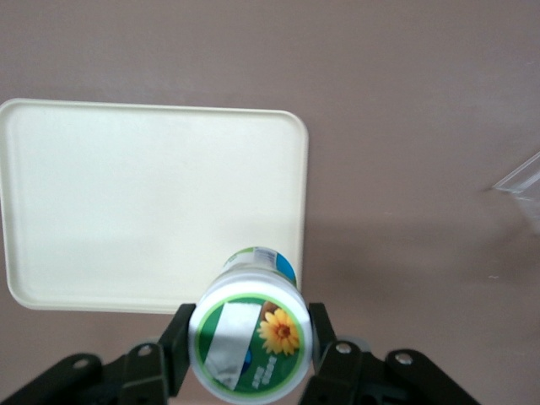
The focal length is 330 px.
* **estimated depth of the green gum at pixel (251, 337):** 5.4 in
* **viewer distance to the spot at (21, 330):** 17.6 in
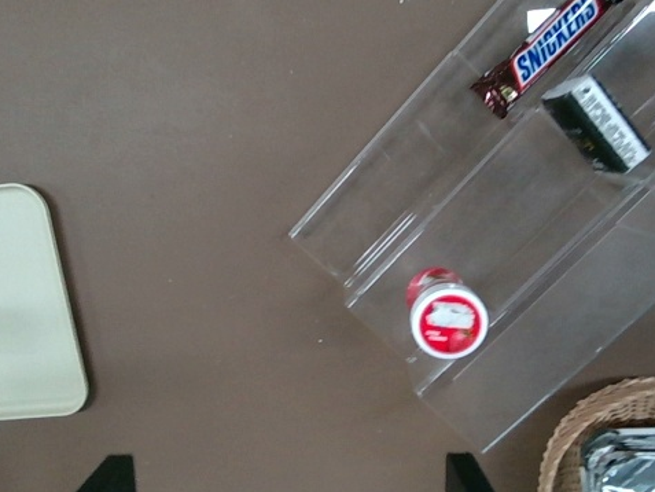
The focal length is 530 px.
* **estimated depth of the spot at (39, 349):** 23.4 in
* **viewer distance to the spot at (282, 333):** 22.6 in
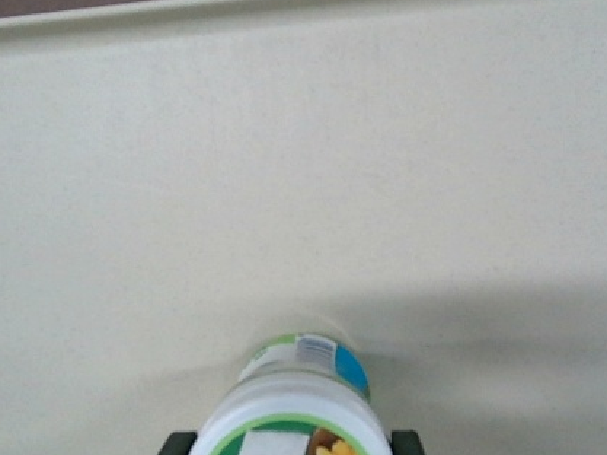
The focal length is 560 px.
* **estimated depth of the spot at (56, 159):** 8.8 in
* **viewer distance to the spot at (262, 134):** 8.6 in
